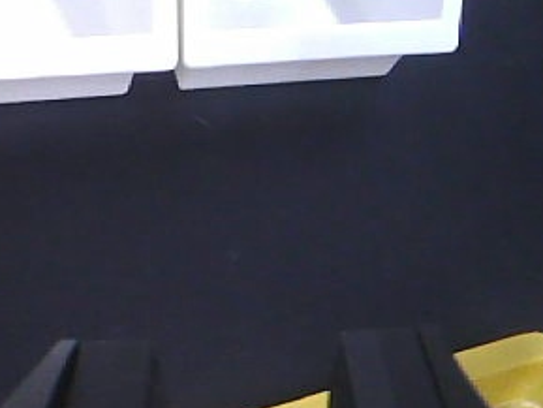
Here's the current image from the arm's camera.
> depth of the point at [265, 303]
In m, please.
~0.448 m.
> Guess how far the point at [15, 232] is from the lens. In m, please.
~0.431 m.
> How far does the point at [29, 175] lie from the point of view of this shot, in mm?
~446 mm.
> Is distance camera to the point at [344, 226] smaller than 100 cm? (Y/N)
Y.
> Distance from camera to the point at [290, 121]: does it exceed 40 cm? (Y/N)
Y.
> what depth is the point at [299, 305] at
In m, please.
~0.452 m.
